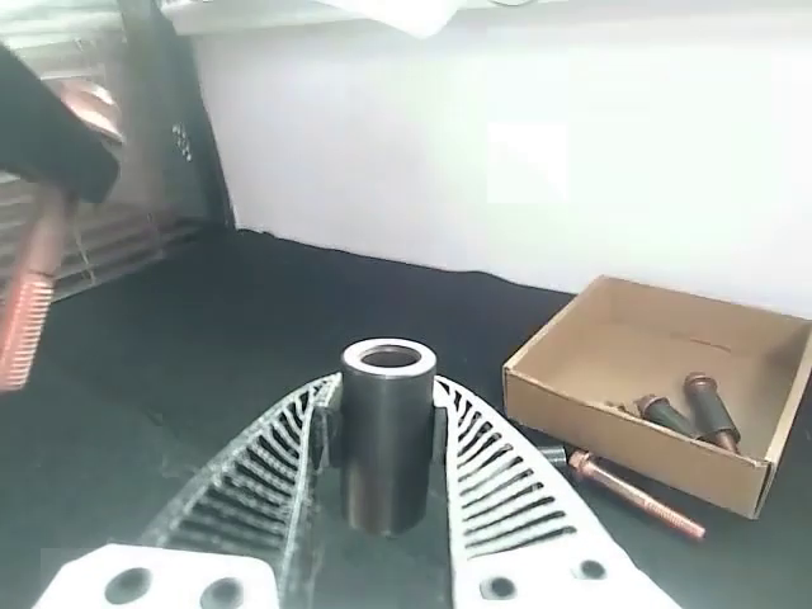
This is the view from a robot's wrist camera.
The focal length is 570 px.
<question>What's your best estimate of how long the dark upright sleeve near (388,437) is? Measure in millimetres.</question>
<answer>about 43mm</answer>
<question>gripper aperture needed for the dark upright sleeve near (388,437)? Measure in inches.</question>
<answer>about 0.8in</answer>
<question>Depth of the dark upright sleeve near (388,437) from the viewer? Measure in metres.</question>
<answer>about 0.118m</answer>
